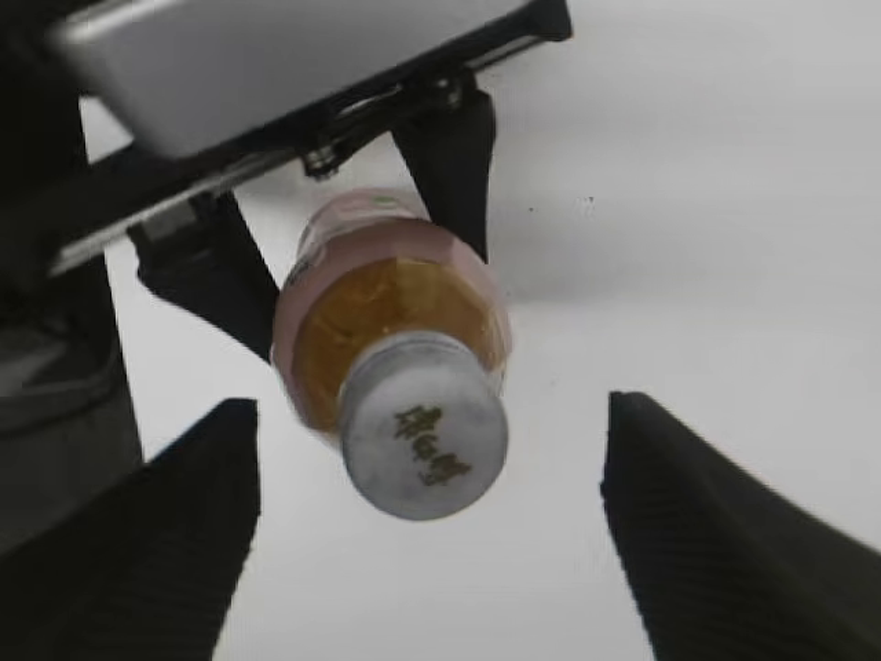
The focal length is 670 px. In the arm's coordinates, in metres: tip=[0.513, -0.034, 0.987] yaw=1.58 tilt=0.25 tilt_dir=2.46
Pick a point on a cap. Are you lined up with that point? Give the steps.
Cap: at (424, 426)
Where the gripper would land: (437, 447)
Offset right in the picture ~ -0.003 m
Offset up in the picture ~ 0.007 m
Picture right, in the arm's axes = (cos(yaw), sin(yaw)) = (cos(1.58), sin(1.58)) = (-0.009, 1.000)
Picture up, in the arm's axes = (-sin(yaw), cos(yaw)) = (-1.000, -0.009)
Move = offset right * picture right + offset up * picture up = -0.003 * (-0.009, 1.000) + 0.007 * (-1.000, -0.009) = (-0.007, -0.003) m
Goal = tip + move = (0.513, -0.034) + (-0.007, -0.003) = (0.506, -0.037) m
Length of the move = sqrt((-0.007)**2 + (-0.003)**2) = 0.008 m
Lined up (within 0.02 m)? 0.008 < 0.02, so yes
